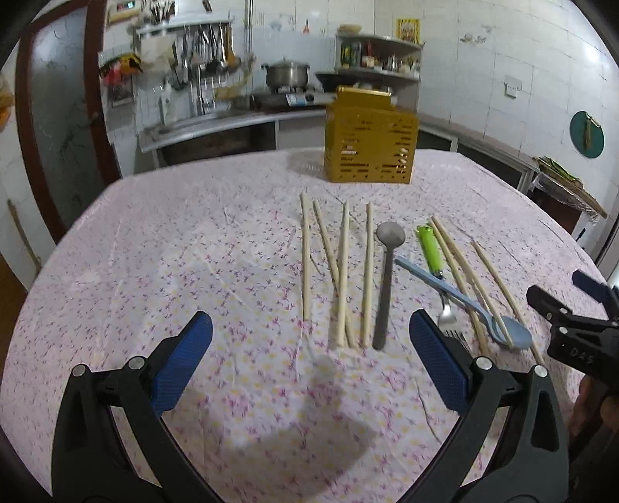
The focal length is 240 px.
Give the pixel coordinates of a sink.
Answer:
[199,121]

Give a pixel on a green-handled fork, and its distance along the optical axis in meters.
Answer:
[432,251], 0.248 meters

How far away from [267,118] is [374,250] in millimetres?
938

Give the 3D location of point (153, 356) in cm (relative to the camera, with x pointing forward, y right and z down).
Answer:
(6.8, -5.8, 4.1)

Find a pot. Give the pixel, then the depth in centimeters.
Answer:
(286,72), 106.0 centimeters

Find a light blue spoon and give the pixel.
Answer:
(518, 333)

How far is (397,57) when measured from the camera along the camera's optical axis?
146.0cm

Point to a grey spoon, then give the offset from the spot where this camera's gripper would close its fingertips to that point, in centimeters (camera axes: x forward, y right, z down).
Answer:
[386,279], offset (9.2, 7.5, -0.3)

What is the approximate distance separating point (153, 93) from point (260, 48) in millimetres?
757

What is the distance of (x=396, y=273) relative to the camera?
0.231 meters

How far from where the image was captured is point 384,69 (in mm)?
1512

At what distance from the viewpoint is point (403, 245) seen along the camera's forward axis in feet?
0.876

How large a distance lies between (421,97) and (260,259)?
218.4 cm

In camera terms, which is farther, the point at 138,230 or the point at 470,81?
the point at 470,81

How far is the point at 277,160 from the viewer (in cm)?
47.6

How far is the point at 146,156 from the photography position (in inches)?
44.42

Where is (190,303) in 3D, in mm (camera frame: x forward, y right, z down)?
(196, -109, 52)

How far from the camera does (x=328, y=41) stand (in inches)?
55.86

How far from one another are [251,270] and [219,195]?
17.8cm

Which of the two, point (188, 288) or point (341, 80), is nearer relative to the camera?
point (188, 288)

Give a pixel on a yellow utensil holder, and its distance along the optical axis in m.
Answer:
[370,142], 0.358 m

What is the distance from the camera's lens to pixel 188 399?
5.03 inches

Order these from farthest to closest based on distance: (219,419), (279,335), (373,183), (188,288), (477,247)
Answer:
(373,183)
(477,247)
(188,288)
(279,335)
(219,419)
